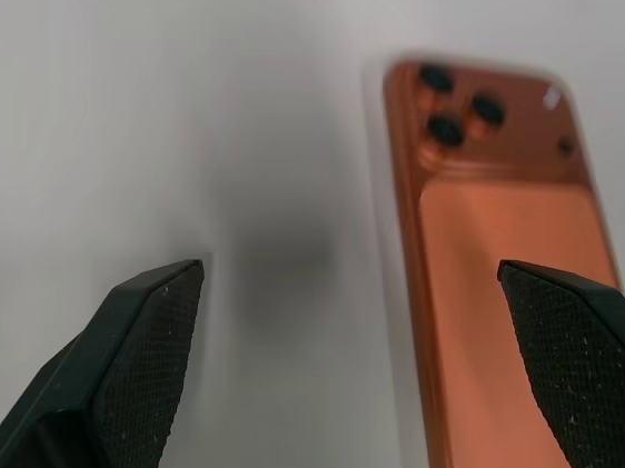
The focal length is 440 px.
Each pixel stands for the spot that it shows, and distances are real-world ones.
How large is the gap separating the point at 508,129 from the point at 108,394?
139 millimetres

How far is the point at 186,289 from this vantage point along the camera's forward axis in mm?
92

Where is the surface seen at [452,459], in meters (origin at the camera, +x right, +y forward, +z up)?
(0.034, 0.105, -0.055)

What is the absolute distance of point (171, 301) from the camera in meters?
0.082

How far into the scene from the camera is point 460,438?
10.7 centimetres

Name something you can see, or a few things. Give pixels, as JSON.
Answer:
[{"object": "phone", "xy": [473, 312]}]

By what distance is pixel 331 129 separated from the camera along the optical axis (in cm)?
14.2

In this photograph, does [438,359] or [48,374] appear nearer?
[48,374]

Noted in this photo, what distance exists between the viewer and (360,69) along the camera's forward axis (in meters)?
0.152

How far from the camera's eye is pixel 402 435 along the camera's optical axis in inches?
4.56

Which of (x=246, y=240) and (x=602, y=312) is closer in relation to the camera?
(x=602, y=312)

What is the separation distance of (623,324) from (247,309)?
0.081m

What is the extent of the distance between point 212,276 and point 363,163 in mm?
60

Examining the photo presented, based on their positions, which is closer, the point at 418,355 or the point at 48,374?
the point at 48,374

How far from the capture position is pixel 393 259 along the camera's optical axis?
134mm

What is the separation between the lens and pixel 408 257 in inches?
4.97

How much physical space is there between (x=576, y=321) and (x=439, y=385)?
0.046 meters

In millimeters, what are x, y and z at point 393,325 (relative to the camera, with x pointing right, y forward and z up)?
(23, 126, -26)
